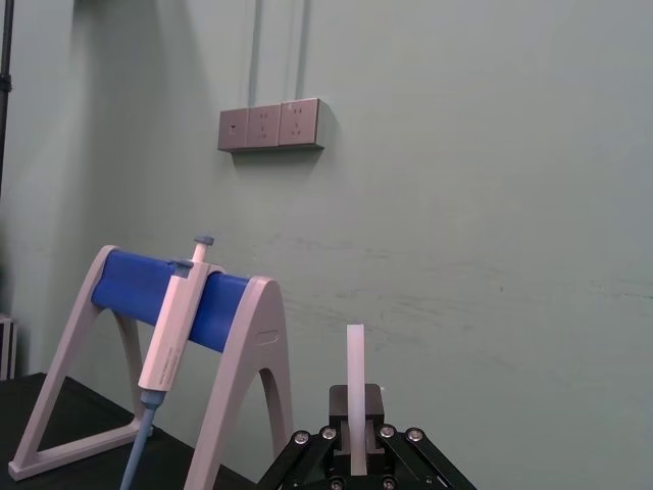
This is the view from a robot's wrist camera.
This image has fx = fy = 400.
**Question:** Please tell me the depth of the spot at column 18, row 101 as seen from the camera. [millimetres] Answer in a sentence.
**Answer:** The spot at column 18, row 101 is at a depth of 1526 mm.

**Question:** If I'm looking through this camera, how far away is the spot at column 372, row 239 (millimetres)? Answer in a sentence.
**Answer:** The range from the camera to the spot at column 372, row 239 is 728 mm.

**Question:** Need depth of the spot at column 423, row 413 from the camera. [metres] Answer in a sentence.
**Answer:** From the lens, the spot at column 423, row 413 is about 0.669 m away.

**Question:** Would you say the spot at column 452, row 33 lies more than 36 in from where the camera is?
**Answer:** No

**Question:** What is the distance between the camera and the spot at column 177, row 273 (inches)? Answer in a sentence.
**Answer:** Looking through the camera, the spot at column 177, row 273 is about 14.5 in away.

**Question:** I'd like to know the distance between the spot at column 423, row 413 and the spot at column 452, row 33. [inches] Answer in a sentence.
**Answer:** Taking depth into account, the spot at column 423, row 413 and the spot at column 452, row 33 are 25.1 in apart.

